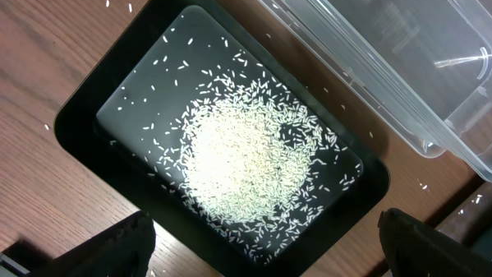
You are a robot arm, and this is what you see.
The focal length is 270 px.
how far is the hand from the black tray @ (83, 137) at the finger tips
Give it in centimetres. 24.0 cm
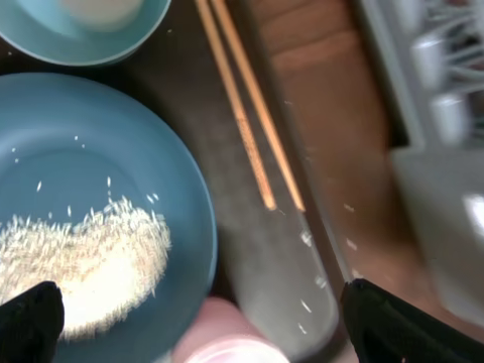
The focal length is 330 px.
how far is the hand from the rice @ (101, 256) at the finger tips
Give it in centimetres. 16.2 cm
